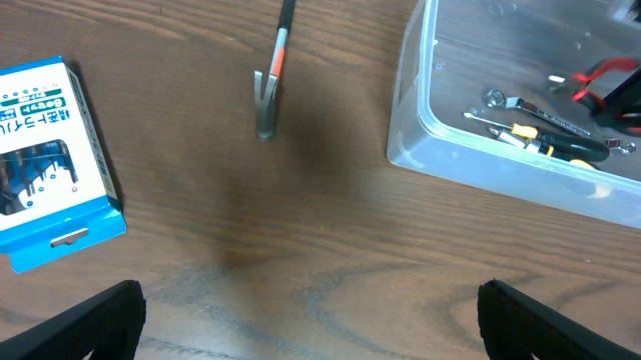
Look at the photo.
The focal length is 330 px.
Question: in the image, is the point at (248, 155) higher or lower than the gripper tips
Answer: The point at (248, 155) is higher in the image.

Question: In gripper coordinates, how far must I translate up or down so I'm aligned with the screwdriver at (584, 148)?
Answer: Move the gripper 39mm down.

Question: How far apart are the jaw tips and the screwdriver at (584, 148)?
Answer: About 346mm straight-line.

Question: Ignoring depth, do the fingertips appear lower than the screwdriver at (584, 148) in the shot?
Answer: Yes.

